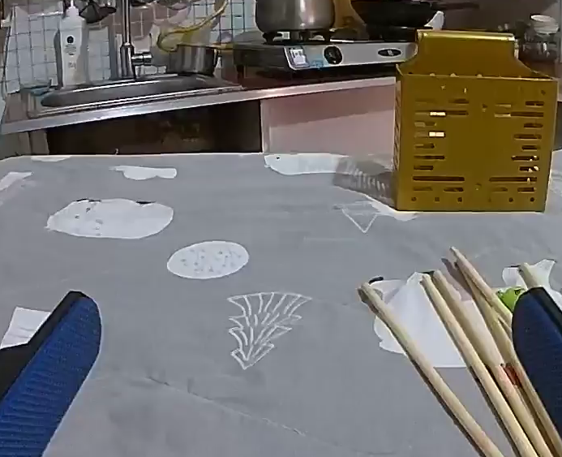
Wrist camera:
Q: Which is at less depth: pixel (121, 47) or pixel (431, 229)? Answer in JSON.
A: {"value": "pixel (431, 229)"}
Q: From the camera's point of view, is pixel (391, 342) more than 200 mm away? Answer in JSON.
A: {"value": true}
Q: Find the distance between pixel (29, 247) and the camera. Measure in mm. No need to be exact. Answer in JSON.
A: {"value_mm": 383}
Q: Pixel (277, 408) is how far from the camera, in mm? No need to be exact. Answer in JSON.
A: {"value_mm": 236}
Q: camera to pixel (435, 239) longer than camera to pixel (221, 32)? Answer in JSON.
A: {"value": false}
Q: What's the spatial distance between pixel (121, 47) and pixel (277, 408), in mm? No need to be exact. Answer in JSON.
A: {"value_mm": 1416}
